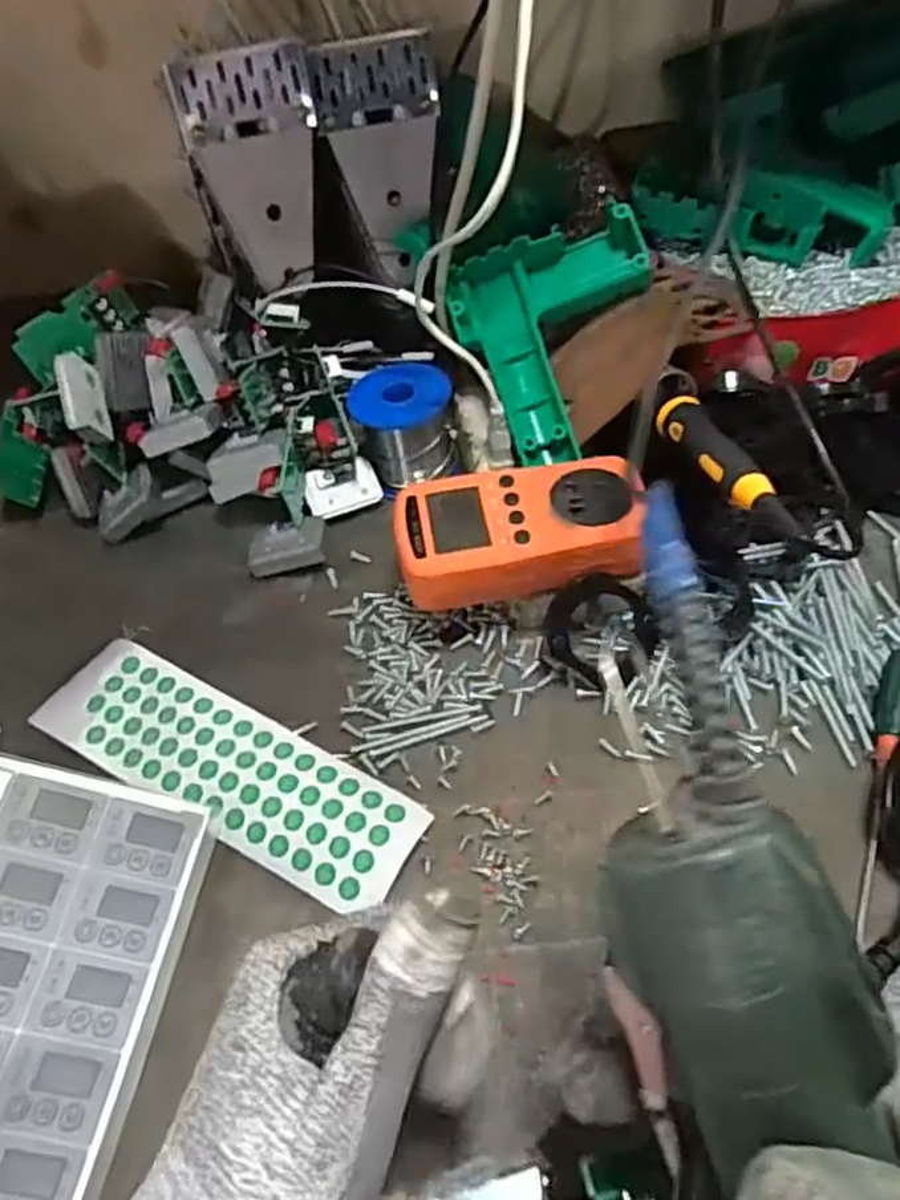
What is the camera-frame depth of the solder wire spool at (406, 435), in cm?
51.5
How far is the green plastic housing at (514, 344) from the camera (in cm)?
47.8
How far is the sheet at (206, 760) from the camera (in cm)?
39.7
